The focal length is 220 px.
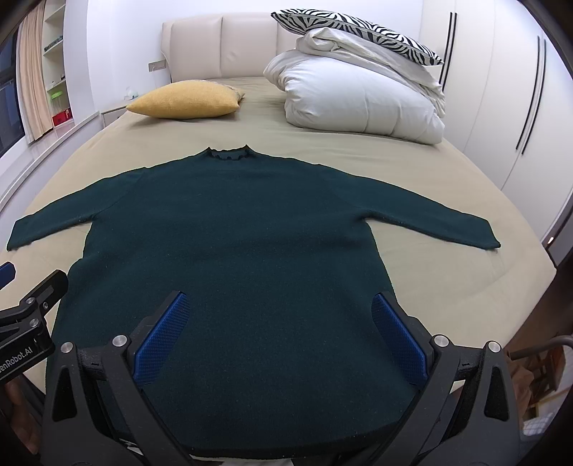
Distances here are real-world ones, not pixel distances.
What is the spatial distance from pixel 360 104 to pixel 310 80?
0.175m

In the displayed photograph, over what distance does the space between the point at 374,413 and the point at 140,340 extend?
0.180 meters

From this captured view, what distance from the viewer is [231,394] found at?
0.139 metres

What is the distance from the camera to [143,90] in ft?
5.021

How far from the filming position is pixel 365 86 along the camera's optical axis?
1.813ft

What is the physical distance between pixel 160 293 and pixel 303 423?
7.04 inches

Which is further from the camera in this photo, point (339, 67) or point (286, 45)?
point (286, 45)

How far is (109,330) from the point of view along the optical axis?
0.511 ft

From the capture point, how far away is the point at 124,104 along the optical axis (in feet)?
4.509

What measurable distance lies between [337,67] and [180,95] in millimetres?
523

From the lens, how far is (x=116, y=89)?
135.8 centimetres

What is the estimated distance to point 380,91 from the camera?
0.562 meters

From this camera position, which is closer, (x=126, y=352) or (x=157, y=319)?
(x=126, y=352)

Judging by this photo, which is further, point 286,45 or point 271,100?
point 286,45

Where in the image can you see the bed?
[429, 179]

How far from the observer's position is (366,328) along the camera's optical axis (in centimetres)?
18.7

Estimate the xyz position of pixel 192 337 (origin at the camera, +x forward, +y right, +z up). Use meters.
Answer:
(0.171, -0.078, -0.092)

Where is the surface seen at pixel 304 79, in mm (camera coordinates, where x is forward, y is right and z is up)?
(549, 72, 468)
